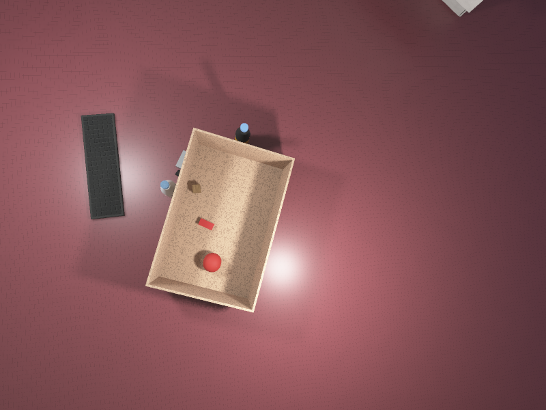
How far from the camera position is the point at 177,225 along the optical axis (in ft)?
4.862

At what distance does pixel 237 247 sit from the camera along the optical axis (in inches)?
59.48

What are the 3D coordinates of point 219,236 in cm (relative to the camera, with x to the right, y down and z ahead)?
(-23.0, 13.4, 150.3)

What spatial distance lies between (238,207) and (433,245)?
0.931m

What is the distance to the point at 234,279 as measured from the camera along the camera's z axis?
1499 millimetres

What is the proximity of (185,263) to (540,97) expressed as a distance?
193.2 centimetres

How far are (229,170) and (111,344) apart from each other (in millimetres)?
858

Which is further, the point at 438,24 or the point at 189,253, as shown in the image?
the point at 438,24

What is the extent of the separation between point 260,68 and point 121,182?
79.0 centimetres

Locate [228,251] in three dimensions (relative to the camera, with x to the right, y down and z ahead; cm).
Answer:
(-19.2, 19.8, 150.4)

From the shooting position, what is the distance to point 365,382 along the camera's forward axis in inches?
61.06

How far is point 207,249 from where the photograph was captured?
1492 mm

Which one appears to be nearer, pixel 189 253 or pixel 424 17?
pixel 189 253

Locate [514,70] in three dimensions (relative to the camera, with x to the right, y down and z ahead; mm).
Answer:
(1223, -680, 1772)

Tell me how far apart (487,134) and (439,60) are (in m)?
0.436

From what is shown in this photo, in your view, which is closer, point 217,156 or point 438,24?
point 217,156

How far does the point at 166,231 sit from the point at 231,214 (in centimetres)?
30.1

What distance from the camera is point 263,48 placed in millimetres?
1594

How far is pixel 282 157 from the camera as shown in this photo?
1.357 metres

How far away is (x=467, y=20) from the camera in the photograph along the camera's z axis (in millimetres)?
1755

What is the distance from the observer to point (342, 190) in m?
1.599
